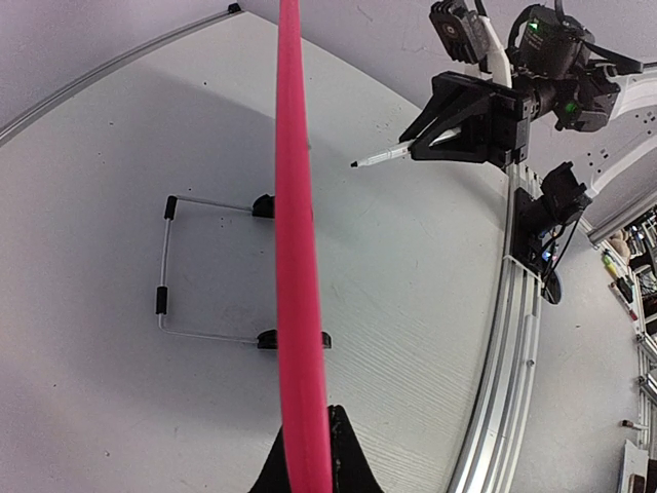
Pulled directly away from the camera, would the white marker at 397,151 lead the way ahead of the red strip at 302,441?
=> yes
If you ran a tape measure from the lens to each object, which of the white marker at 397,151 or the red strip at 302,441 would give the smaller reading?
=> the red strip
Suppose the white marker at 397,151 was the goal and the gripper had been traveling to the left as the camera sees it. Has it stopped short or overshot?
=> overshot
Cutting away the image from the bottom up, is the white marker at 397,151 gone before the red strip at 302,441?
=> no
